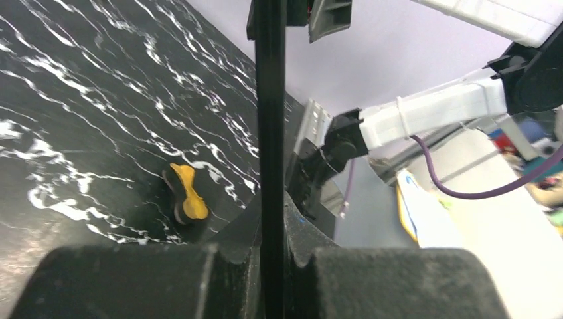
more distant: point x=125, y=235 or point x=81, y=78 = point x=81, y=78
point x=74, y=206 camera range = 269 millimetres
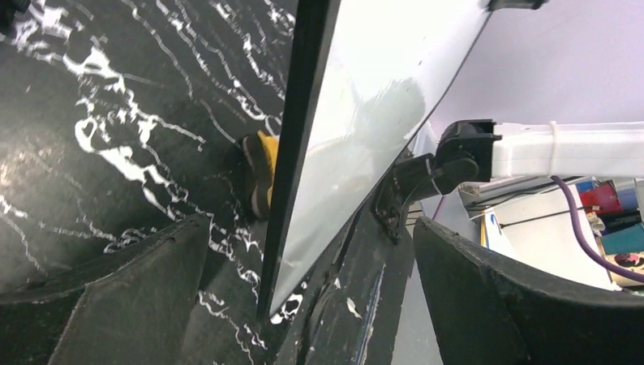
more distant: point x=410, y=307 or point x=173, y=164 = point x=410, y=307
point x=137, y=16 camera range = 261 millimetres
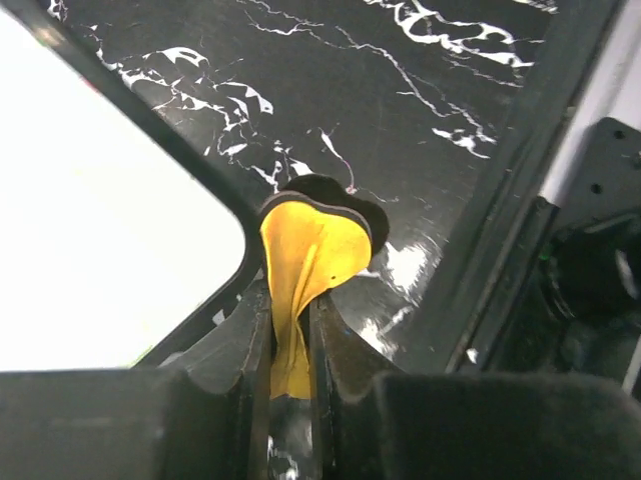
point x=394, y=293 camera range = 245 millimetres
